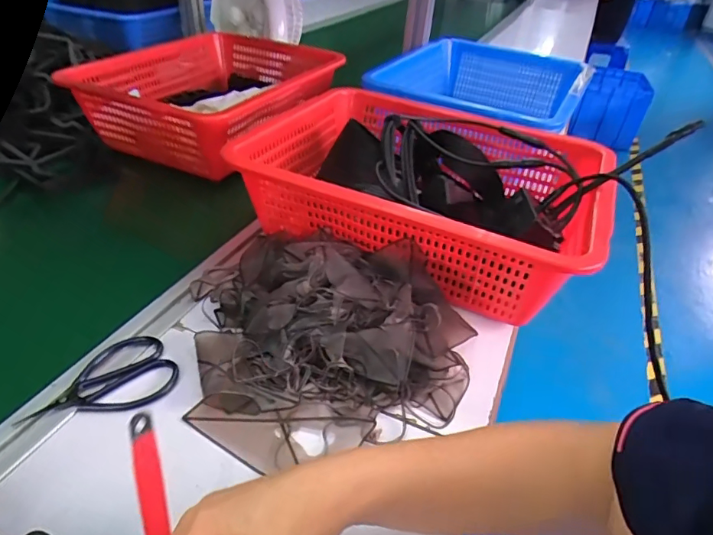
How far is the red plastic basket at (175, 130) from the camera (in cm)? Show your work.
Edges: (90, 123), (346, 59)
Actual size ≈ 43.1 cm
Size in the image = √((346 − 90)² + (123 − 59)²) = 264 px
Focal length ≈ 480 px
Depth = focal length × actual size ÷ size in the image = 480 × 43.1 ÷ 264 = 78.4 cm
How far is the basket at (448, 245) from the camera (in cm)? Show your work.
Edges: (222, 155), (610, 242)
Actual size ≈ 46.4 cm
Size in the image = √((610 − 222)² + (242 − 155)²) = 398 px
Depth = focal length × actual size ÷ size in the image = 480 × 46.4 ÷ 398 = 56.0 cm
